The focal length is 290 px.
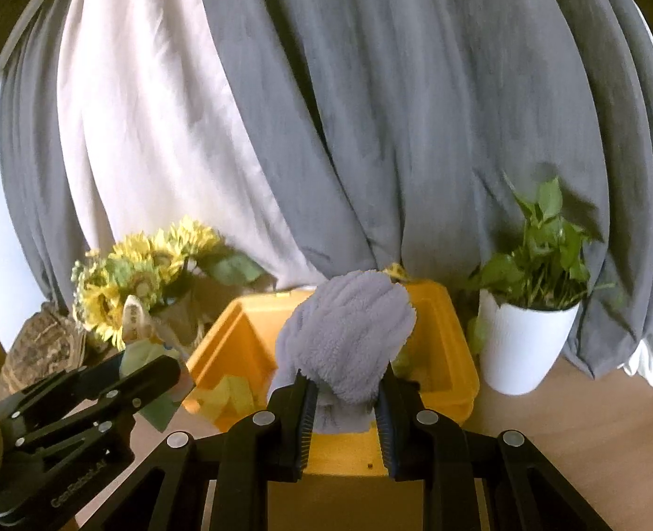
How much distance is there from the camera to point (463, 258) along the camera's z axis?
1.278 feet

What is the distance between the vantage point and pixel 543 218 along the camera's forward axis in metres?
0.262

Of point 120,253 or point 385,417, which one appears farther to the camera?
point 120,253

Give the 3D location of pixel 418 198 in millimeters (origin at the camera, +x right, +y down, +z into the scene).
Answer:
(117, -87, 352)

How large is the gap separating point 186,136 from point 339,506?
538mm

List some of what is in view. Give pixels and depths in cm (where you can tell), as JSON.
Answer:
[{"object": "fluffy lavender headband", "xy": [349, 334], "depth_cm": 9.7}, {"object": "patterned cushion", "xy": [49, 338]}, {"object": "green plant", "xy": [525, 329], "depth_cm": 25.4}, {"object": "scarf", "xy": [140, 348], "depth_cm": 13.9}]

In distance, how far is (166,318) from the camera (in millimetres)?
376

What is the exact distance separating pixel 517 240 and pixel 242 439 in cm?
46.0

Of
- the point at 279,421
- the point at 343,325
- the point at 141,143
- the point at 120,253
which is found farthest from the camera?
the point at 141,143

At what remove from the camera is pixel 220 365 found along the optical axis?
1.036 ft

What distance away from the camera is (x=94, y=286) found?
0.306 meters

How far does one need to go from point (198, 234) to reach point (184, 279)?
77mm

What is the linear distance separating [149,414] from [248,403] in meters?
0.096

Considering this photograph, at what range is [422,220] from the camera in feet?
1.214

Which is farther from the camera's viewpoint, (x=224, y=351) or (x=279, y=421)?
(x=224, y=351)

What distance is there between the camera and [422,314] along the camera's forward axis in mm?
351

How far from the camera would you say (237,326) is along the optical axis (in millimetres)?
367

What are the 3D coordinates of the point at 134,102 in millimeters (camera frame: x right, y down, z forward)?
(-357, -306, 383)
